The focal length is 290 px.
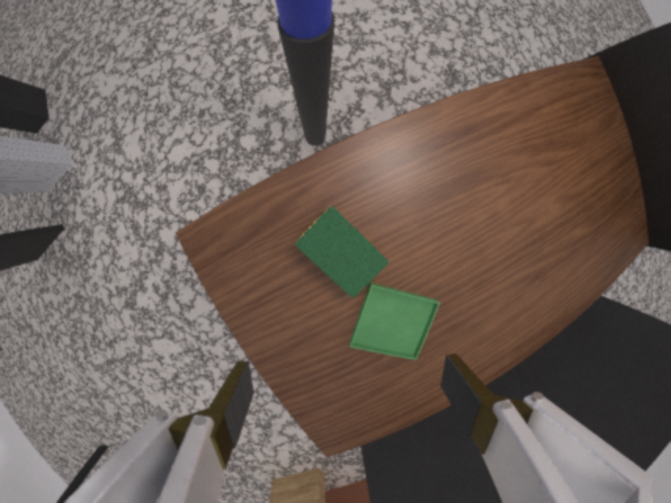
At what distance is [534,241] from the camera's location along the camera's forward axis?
1.423 feet

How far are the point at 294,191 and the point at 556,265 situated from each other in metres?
0.51

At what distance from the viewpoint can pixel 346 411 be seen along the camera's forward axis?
469 millimetres

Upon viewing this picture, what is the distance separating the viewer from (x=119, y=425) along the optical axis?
138.0 centimetres

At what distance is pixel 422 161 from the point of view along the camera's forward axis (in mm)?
403

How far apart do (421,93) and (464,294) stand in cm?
107.7

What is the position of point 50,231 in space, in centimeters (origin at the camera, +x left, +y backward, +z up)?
(157.4, -102.4, 11.2)

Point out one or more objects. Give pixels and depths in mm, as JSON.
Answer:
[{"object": "sponge", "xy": [341, 252], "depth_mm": 382}, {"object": "tray", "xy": [393, 321], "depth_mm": 439}]

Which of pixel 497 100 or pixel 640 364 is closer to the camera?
pixel 497 100

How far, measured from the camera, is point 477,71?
112.8 centimetres

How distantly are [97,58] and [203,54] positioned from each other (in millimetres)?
780

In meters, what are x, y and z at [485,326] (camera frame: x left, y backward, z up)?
(-0.269, -0.455, -0.135)

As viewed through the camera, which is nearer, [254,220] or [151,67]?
[254,220]

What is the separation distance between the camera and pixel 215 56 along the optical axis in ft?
3.48

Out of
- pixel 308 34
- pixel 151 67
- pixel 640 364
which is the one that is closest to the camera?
pixel 308 34

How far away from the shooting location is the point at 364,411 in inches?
18.56

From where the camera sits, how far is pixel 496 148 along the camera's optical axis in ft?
1.32

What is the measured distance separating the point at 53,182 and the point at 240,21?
1395 mm
